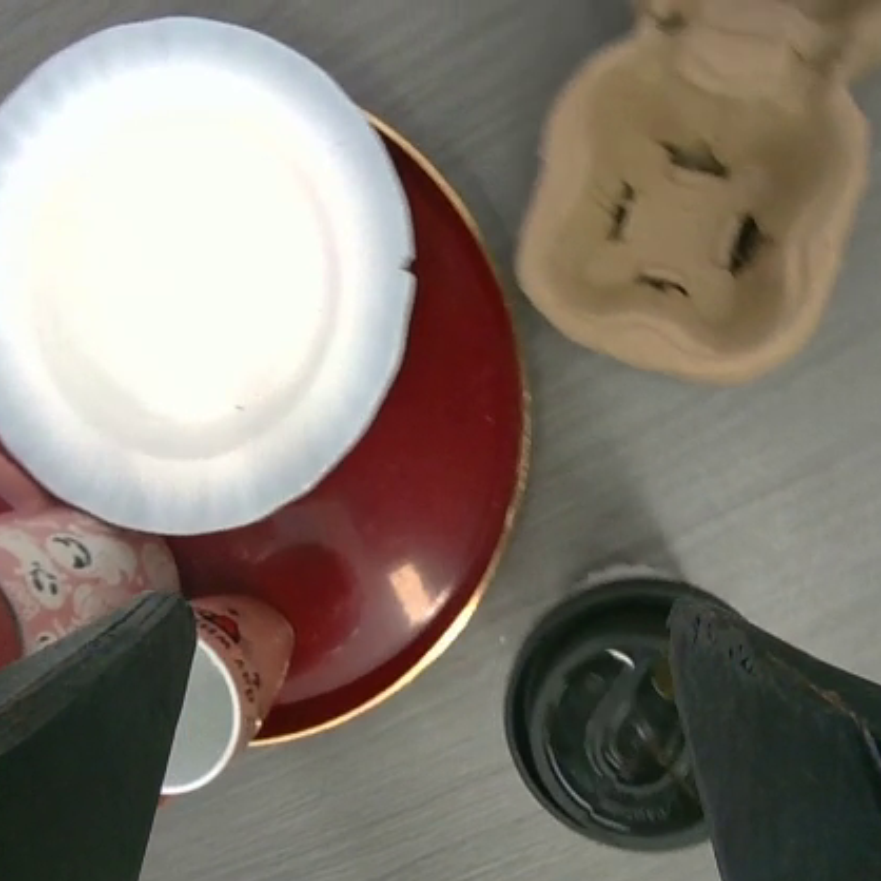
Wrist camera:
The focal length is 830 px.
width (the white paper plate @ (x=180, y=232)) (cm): 20.8
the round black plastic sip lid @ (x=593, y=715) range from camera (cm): 25.1
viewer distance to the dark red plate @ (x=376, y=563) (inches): 15.1
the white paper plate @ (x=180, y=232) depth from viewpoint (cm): 36.6
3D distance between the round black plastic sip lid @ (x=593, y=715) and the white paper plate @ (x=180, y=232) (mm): 273
